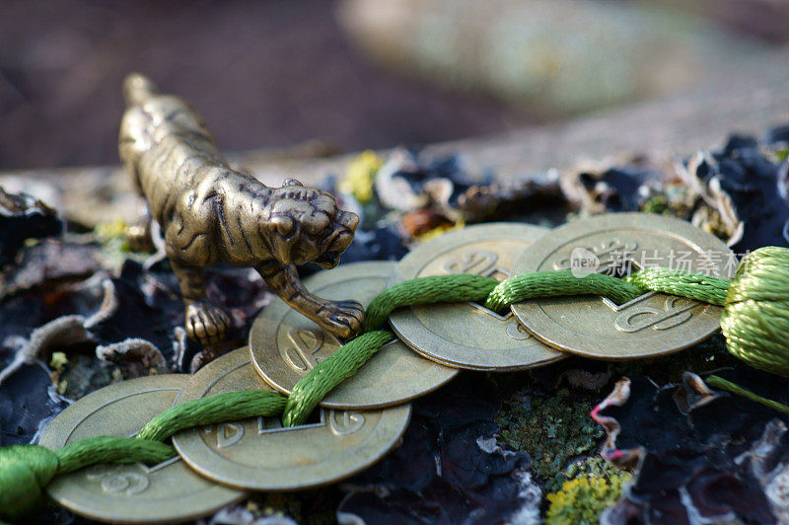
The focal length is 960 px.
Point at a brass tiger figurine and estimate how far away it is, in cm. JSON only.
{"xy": [229, 215], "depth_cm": 10.3}
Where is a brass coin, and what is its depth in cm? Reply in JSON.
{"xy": [277, 443], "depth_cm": 9.6}
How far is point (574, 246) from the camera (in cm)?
11.5
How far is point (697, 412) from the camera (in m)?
0.099
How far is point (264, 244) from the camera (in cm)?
10.1
